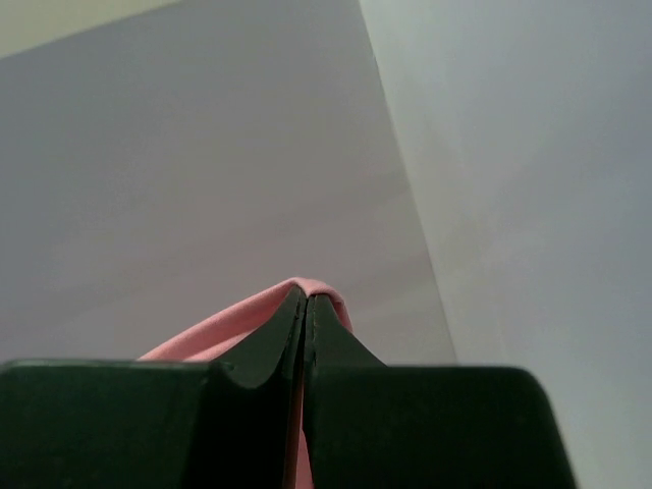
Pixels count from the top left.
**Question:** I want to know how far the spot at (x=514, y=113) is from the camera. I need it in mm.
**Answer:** 405mm

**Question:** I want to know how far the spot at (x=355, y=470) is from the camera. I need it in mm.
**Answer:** 29mm

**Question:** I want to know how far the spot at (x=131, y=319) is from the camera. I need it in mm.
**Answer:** 782mm

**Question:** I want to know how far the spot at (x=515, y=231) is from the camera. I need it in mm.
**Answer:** 481mm

